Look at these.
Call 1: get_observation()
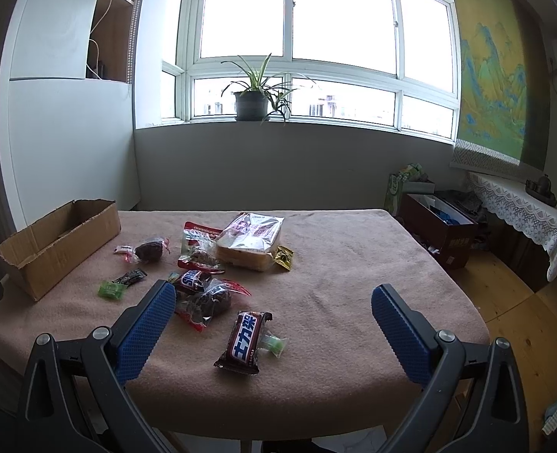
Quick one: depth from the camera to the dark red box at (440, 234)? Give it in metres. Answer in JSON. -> {"result_m": 0.646}
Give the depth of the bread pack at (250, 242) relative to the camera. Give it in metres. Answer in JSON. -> {"result_m": 0.335}
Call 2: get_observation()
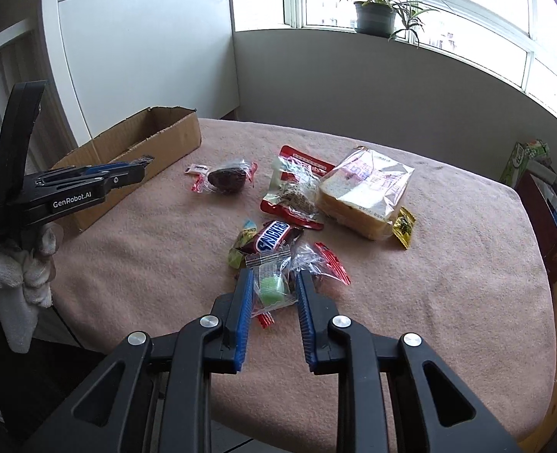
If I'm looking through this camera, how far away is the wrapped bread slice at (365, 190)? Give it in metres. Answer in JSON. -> {"result_m": 0.227}
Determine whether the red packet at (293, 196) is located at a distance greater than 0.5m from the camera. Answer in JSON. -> {"result": false}
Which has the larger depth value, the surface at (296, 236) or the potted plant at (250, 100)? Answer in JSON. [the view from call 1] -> {"result": "potted plant at (250, 100)"}
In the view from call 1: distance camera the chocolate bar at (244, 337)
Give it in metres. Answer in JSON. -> {"result_m": 0.206}
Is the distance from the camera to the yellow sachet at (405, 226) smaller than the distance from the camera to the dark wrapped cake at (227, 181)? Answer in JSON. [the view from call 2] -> {"result": true}
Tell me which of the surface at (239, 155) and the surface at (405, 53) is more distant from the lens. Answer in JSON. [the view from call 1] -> {"result": "surface at (405, 53)"}
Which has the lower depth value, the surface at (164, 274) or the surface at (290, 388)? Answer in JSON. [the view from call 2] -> {"result": "surface at (290, 388)"}
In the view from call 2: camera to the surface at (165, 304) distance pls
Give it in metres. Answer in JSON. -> {"result_m": 0.182}
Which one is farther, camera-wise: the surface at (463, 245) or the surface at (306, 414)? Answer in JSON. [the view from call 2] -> {"result": "surface at (463, 245)"}
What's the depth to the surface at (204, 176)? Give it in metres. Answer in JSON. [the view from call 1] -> {"result_m": 0.900}
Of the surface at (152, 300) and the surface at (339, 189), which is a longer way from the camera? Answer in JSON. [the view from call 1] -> {"result": "surface at (339, 189)"}
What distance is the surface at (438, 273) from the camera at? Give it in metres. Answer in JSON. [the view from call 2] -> {"result_m": 0.192}
